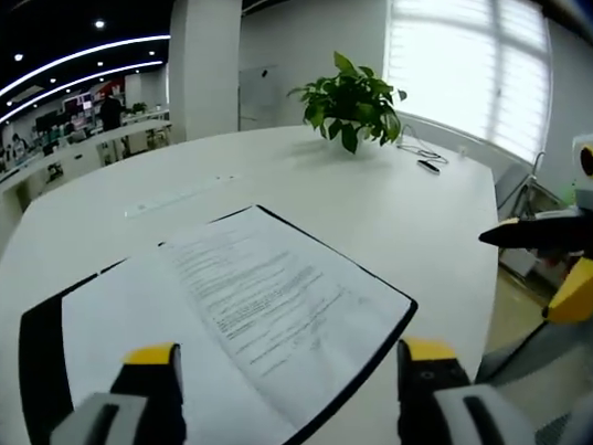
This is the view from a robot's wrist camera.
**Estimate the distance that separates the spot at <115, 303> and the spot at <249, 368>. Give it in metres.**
0.183 metres

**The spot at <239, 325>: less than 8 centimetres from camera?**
Nope

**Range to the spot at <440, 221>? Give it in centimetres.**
43.0 centimetres

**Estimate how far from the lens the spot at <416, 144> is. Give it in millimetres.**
1310 millimetres

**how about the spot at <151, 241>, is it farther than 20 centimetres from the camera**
Yep

